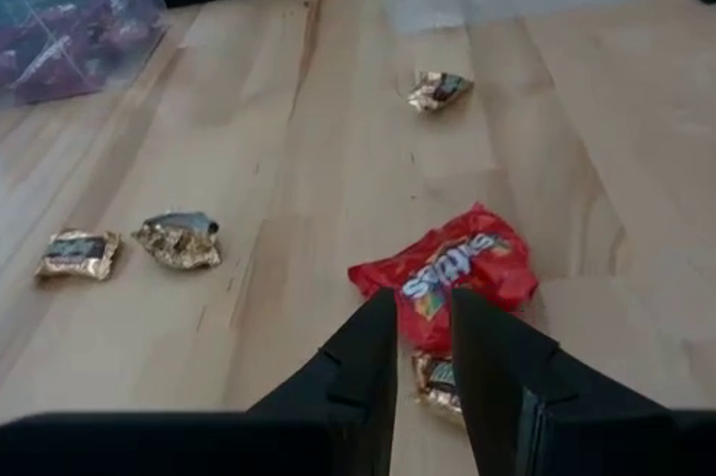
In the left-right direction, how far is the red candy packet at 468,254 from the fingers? Right: 3.0 centimeters
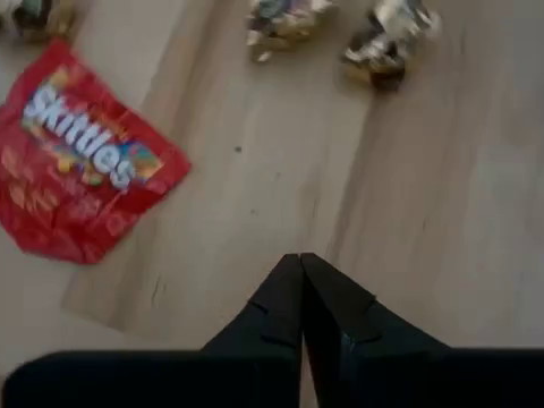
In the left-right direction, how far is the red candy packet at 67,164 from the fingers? Left: 8.6 centimeters
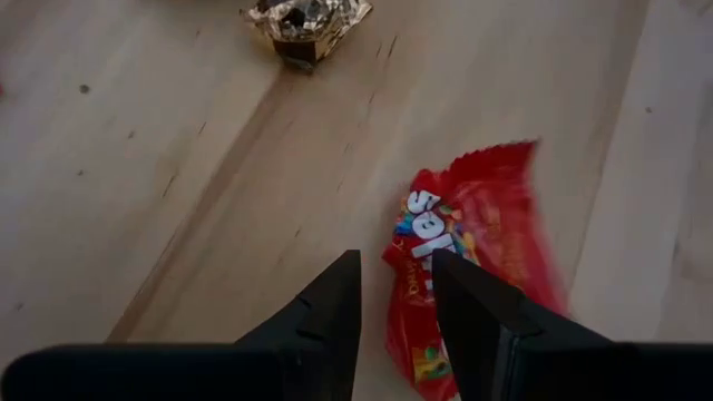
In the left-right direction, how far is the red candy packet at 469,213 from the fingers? Right: 2.6 centimeters
